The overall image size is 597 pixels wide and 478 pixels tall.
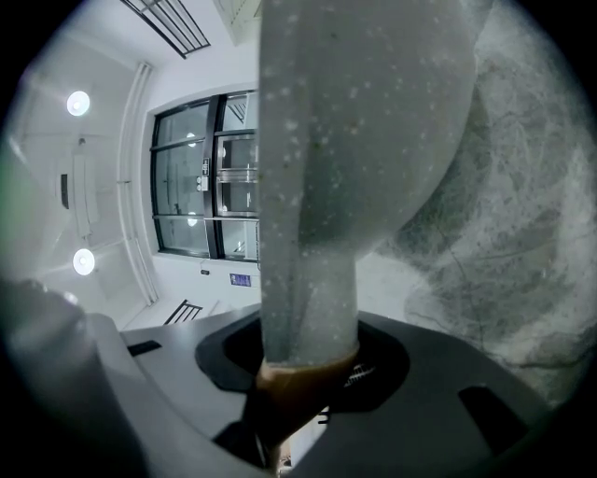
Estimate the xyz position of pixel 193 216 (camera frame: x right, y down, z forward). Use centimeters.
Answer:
(-244.1, -51.5, 264.1)

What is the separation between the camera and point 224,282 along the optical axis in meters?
2.75

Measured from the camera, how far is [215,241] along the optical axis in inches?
106.79

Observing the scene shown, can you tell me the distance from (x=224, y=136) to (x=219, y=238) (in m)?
2.07

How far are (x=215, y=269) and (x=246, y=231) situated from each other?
1054 millimetres

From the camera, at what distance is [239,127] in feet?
7.08

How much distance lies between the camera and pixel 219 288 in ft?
9.14

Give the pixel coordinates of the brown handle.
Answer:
[299,383]

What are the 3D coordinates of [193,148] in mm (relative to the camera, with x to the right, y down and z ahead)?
(-2325, -1911, 2224)

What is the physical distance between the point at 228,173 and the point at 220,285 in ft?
7.70

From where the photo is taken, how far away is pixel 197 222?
269.8cm

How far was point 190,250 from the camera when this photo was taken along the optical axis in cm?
292.4

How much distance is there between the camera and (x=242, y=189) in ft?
8.14

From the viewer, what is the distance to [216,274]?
268.9 centimetres

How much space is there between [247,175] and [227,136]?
2.904ft
